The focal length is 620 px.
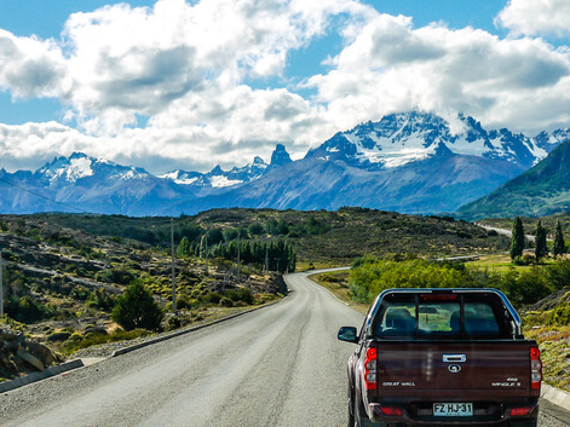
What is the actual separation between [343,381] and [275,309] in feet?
161

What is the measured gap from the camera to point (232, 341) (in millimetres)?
29228

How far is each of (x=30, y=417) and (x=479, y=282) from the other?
188 ft

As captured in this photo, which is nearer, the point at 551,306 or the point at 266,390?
the point at 266,390

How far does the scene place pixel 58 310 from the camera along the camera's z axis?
201 feet

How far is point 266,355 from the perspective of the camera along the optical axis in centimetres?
2271

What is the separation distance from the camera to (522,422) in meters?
6.90

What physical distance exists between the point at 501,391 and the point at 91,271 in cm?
7658

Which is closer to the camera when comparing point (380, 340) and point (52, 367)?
point (380, 340)

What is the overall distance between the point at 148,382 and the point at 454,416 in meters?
10.7

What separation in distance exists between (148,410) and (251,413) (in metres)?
2.03

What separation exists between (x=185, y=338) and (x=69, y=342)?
27.5 ft

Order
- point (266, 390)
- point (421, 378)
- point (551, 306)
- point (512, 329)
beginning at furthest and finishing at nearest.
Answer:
1. point (551, 306)
2. point (266, 390)
3. point (512, 329)
4. point (421, 378)

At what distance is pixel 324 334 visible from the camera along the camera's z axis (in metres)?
32.2

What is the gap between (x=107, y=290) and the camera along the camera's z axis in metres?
68.8

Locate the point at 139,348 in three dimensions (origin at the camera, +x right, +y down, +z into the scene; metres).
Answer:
(-6.02, 5.72, 26.96)

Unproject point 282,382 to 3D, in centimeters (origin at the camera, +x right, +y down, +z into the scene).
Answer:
(-3, 414, 1524)

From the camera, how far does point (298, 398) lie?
41.7ft

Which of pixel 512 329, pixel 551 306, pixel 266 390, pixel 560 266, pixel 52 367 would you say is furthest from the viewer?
pixel 560 266

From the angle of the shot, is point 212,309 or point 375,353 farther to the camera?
point 212,309

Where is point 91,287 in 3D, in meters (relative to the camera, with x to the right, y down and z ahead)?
(-20.64, 8.03, 69.85)

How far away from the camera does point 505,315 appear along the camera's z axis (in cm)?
849

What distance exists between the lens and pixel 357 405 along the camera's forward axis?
25.2 feet
